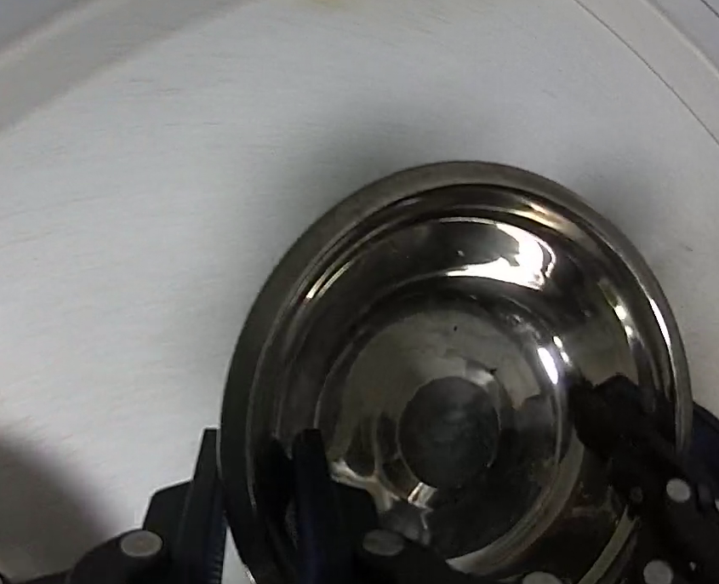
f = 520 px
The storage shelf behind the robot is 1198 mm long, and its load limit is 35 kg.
Input: If I'm looking through this camera, how far away is the surface at (x=709, y=237), in inches?
Output: 14.2 inches
Input: camera to the shiny steel bowl located at (x=458, y=381) distance pls
Use inches.
Output: 6.3 inches
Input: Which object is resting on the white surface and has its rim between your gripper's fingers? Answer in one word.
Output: Bowl
Input: Do you think the surface at (x=663, y=551) or the white counter located at (x=100, y=245) is closer to the camera?
Output: the surface at (x=663, y=551)
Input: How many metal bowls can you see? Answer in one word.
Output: One
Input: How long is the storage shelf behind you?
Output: 1198 mm long
Input: What is the distance between the camera and the surface at (x=275, y=157), in inches?
Output: 12.4 inches
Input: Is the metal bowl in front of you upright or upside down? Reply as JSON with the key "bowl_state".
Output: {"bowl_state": "upright"}
